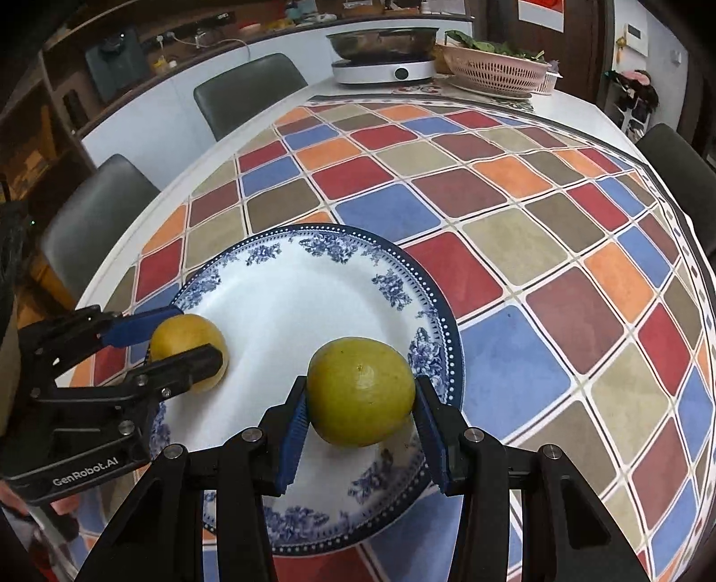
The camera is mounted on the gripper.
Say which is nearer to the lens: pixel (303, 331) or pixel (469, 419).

I'd say pixel (469, 419).

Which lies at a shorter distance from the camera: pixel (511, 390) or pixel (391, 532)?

The closer one is pixel (391, 532).

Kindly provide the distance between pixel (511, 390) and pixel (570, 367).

It's about 4.6 centimeters.

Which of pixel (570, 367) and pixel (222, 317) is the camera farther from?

Pixel (222, 317), it's more distant.

